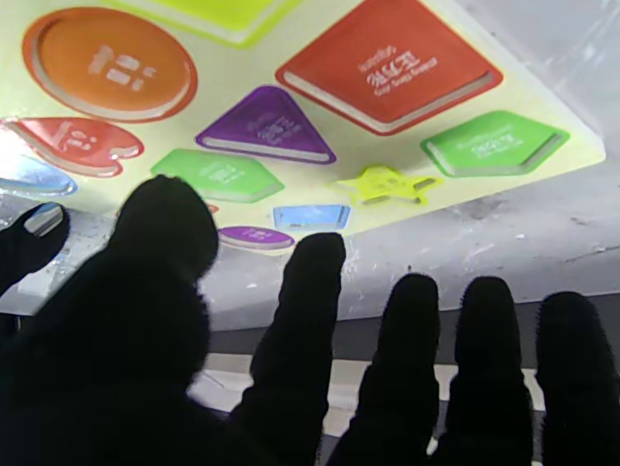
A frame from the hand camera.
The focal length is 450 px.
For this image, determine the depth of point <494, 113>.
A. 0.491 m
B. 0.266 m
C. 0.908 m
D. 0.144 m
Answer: D
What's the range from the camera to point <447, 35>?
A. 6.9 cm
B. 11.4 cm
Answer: B
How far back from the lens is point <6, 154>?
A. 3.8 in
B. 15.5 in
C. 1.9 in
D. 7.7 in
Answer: D
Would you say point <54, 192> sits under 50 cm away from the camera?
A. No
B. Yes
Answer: B
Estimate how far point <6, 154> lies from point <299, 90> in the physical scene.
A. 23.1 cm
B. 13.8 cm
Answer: B
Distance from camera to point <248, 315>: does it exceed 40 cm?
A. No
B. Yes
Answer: B
